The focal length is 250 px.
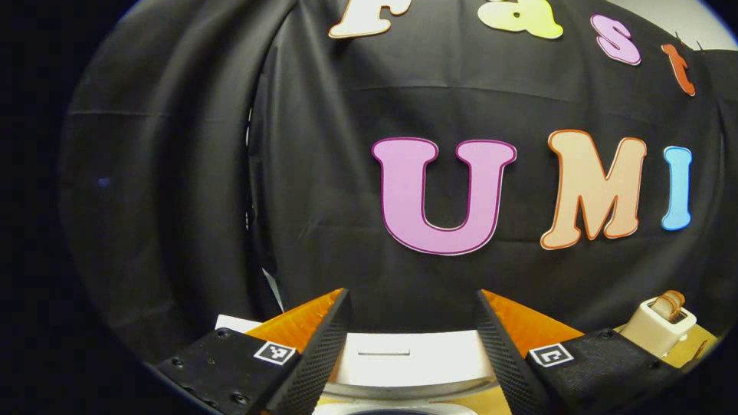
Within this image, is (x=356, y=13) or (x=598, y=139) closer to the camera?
(x=598, y=139)

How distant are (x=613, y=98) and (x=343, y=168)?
27.88 inches

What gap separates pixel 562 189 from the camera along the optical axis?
0.394 meters

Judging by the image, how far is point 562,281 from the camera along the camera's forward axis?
0.441 meters

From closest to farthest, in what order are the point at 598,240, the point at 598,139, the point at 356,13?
the point at 598,139
the point at 598,240
the point at 356,13

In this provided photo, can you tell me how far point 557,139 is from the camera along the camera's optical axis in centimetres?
37.2

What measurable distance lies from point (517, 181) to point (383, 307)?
0.463m

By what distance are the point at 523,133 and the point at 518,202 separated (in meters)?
0.168

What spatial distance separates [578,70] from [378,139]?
21.15 inches

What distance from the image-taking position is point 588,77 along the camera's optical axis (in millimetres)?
318

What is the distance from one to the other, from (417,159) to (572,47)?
533mm

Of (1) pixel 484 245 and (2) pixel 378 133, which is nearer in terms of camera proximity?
(1) pixel 484 245

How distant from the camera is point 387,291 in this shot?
0.562m

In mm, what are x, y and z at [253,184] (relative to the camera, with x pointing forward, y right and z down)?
(520, -270, -53)

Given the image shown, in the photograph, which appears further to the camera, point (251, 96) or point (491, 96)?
point (251, 96)

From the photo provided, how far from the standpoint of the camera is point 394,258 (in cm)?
54.5

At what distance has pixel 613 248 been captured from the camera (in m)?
0.379

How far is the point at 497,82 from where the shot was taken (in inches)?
16.02

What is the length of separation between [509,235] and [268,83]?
0.688m

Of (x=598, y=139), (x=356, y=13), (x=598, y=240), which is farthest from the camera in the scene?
(x=356, y=13)

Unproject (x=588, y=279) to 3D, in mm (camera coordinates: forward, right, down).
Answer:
(418, 548, 236)

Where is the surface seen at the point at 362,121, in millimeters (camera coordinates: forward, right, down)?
(533, -20, -222)

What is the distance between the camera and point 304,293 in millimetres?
557
